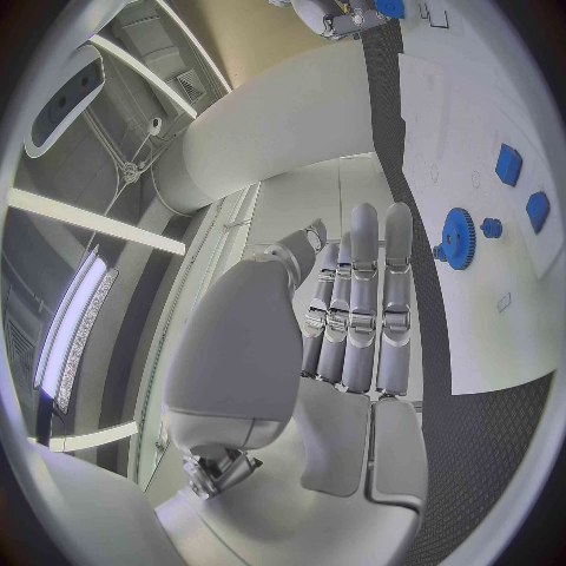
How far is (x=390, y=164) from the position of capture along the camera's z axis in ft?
1.15

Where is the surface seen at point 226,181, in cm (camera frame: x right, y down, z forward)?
(-52.5, -74.1, 127.4)

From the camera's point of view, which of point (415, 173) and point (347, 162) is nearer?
point (415, 173)

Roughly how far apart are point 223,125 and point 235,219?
3.932ft

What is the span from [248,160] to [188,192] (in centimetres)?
80.2

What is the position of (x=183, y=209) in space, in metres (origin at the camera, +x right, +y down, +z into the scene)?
(-1.222, -0.718, 1.619)

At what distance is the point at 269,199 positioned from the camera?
5.713ft

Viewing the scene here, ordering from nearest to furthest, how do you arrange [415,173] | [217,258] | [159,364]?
[415,173] < [159,364] < [217,258]

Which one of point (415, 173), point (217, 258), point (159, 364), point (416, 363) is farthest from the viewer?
point (217, 258)

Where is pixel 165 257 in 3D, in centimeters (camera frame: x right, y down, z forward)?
(-149.5, -26.6, 167.1)

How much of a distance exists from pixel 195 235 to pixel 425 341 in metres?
2.08

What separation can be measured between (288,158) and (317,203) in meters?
0.51

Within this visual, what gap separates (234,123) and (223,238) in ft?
4.30

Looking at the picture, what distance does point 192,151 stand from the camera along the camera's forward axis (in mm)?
1106

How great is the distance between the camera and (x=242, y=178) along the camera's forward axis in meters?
1.23

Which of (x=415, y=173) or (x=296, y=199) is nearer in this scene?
(x=415, y=173)

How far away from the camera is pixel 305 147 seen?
933 mm

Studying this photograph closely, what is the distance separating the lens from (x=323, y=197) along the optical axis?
1.43 m

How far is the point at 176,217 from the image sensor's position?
1.75 meters

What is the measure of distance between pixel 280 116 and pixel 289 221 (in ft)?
2.57

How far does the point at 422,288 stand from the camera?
0.877ft

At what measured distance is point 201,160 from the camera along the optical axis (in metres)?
1.15

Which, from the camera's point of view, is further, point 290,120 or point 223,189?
point 223,189
